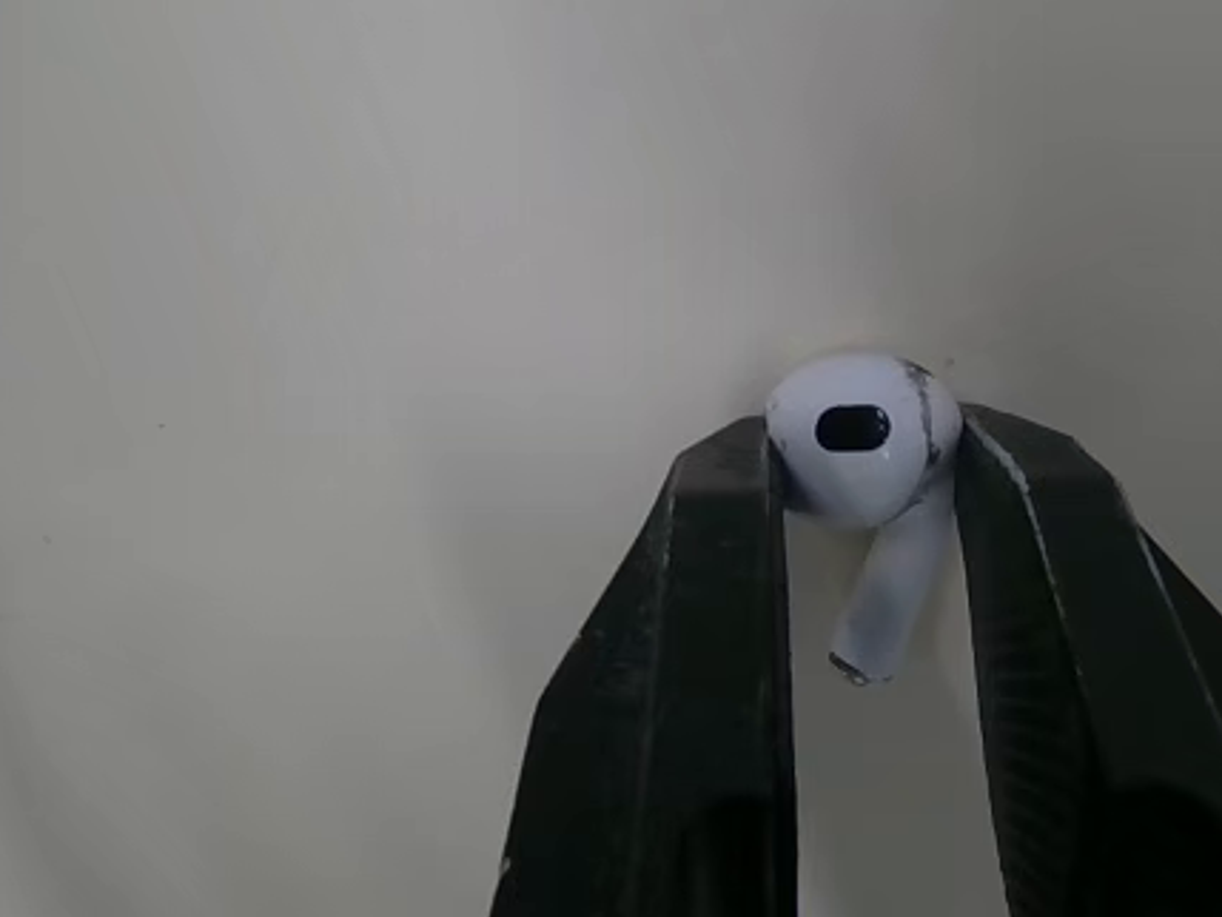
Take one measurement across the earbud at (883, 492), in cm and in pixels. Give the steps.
Real size ≈ 2.4 cm
Edges: (845, 355), (918, 615)
Size in pixels = √((918 - 845)² + (615 - 355)²) = 270 px
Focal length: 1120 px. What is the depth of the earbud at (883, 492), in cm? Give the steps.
Distance = focal length × real size / size in pixels = 1120 × 2.4 / 270 = 10.0 cm
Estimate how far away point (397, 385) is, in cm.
10.1
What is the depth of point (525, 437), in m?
0.102
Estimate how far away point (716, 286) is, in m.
0.098
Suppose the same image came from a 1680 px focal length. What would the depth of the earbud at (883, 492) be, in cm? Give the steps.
Distance = focal length × real size / size in pixels = 1680 × 2.4 / 270 = 14.9 cm
